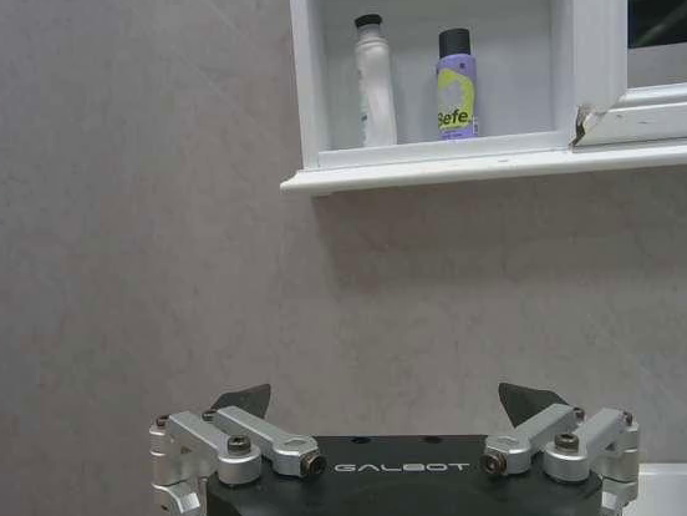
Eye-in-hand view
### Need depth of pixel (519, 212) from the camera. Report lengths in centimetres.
Around 59.4 cm.

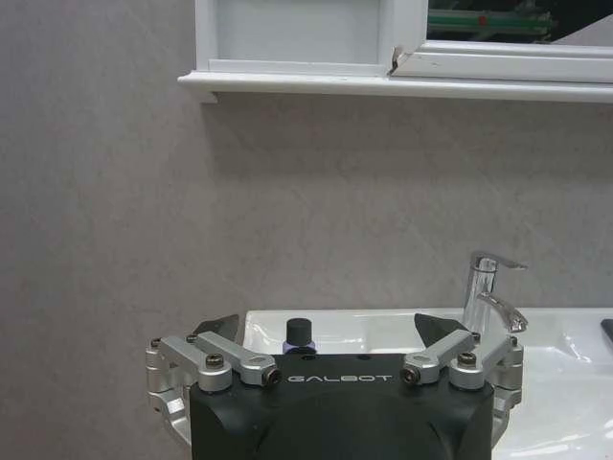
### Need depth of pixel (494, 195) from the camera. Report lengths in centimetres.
Around 68.5 cm.

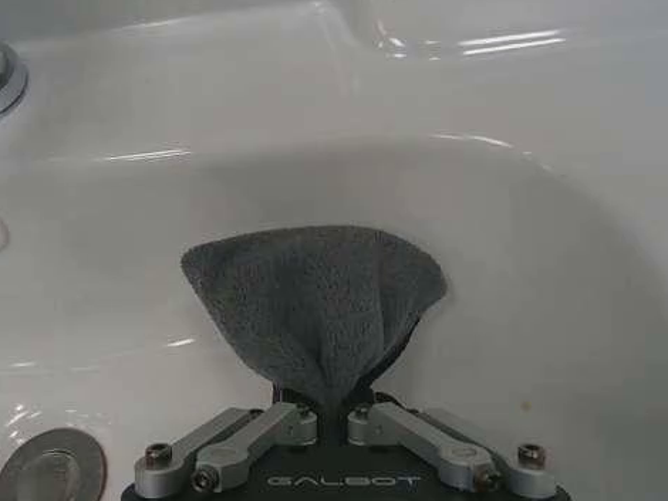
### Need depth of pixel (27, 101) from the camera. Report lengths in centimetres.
Around 25.6 cm.

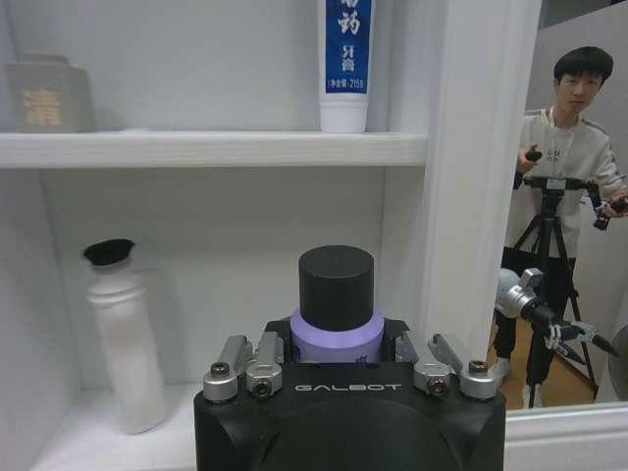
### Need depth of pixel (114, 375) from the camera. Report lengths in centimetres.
Around 27.5 cm.

